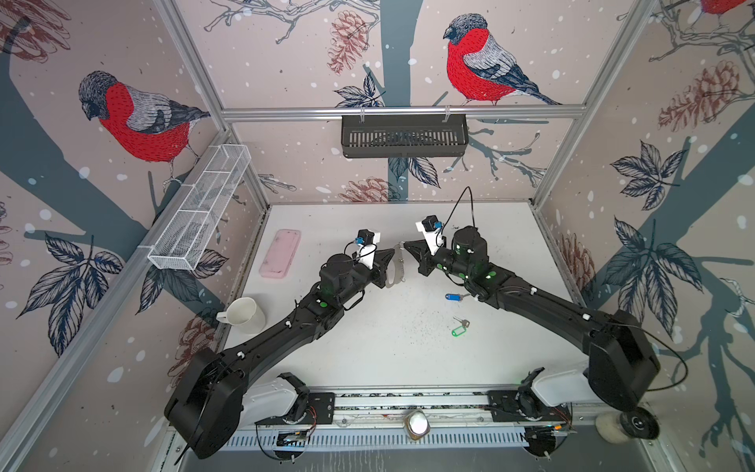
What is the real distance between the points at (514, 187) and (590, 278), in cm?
45.9
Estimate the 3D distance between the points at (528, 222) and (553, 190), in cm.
17.6
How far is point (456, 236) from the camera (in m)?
0.631
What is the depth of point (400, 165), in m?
1.167
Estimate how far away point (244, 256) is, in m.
1.147
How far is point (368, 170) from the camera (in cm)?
118.2
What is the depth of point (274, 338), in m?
0.503
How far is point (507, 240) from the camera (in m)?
1.111
